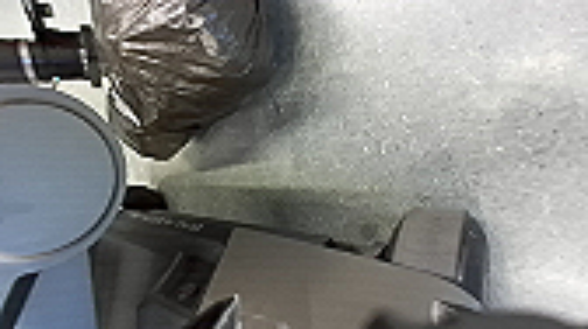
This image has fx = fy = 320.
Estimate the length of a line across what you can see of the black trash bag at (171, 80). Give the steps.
Real span ≈ 19.1 cm
Edge pixels: (110, 80), (267, 80)
Span in the image = 267 - 110 = 157 px
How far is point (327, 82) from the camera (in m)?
0.41
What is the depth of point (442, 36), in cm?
32.6
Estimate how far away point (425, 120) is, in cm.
34.9
